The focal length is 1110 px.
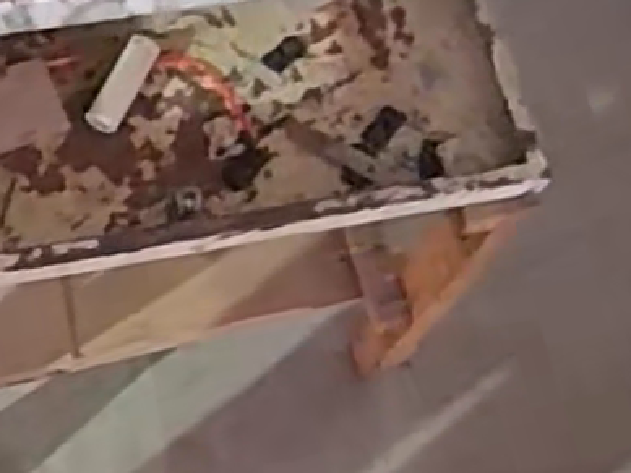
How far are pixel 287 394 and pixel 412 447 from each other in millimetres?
165

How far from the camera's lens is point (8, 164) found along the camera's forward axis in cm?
81.7

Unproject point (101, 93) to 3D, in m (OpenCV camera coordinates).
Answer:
(-0.164, -0.110, 0.838)

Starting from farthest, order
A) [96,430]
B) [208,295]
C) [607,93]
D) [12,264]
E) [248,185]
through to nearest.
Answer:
[607,93]
[96,430]
[208,295]
[248,185]
[12,264]

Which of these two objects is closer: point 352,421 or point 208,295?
point 208,295

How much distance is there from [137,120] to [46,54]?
0.092m

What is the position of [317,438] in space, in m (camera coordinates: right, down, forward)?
(0.001, 0.245, 1.371)

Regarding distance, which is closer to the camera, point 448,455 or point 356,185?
point 356,185

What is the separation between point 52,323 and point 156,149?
0.319 m

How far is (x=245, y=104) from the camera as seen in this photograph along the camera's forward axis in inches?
34.28

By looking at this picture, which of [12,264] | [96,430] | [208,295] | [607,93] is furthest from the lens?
[607,93]

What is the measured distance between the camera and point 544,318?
1516 millimetres

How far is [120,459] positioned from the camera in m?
1.325

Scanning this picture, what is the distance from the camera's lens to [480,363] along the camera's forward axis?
4.693 feet

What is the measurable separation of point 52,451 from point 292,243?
409 millimetres

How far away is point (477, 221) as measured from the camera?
0.884m

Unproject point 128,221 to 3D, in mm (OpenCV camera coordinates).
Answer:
(-138, -11, 815)

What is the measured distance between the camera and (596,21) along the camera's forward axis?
1652 mm

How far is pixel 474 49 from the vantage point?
908 mm

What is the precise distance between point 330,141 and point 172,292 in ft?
1.099

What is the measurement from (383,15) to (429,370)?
0.601m

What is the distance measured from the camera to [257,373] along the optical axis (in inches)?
53.35

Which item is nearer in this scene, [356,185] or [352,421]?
[356,185]
